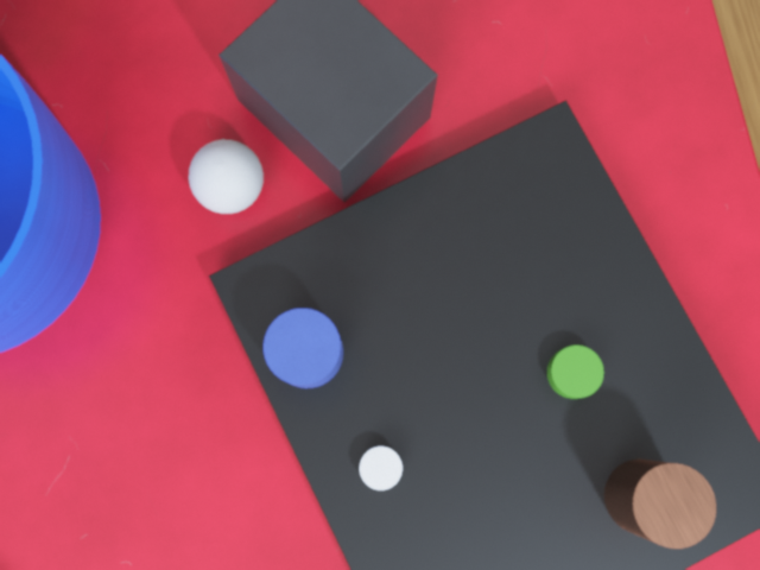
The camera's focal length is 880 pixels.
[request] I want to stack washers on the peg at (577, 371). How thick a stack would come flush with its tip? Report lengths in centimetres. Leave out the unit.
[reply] 1
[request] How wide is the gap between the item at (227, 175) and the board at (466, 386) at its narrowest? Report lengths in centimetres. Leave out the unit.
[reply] 2
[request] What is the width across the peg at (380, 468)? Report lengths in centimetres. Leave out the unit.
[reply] 2
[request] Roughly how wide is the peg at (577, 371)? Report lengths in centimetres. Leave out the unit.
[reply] 2
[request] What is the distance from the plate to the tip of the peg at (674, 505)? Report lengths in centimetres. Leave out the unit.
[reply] 5
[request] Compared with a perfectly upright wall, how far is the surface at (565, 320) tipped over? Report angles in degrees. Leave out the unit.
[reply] 90
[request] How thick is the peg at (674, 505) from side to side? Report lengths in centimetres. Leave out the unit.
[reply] 3
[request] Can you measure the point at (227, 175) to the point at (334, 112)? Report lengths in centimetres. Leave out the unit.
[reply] 6
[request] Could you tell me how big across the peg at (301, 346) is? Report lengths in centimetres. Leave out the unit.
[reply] 3
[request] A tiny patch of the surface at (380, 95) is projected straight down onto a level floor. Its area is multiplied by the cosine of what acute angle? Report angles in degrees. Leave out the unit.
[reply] 0
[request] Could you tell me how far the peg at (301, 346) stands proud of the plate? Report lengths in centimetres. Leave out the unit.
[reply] 3
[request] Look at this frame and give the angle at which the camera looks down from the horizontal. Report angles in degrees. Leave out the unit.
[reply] 81
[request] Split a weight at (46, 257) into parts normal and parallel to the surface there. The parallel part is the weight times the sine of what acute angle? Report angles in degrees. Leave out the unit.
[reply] 87
